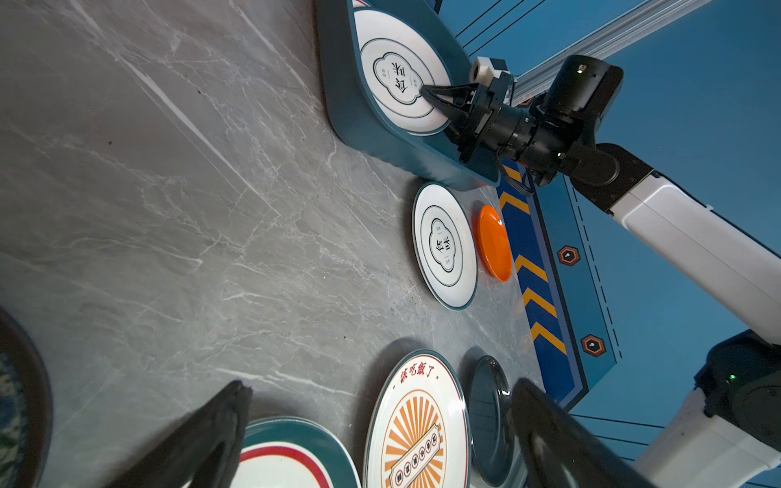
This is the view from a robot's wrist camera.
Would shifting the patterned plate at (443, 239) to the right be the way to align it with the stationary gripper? nope
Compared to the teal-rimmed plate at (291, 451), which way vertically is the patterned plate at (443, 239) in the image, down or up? up
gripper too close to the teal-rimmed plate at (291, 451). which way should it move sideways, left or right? right
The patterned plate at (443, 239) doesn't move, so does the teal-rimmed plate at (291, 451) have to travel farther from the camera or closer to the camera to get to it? farther
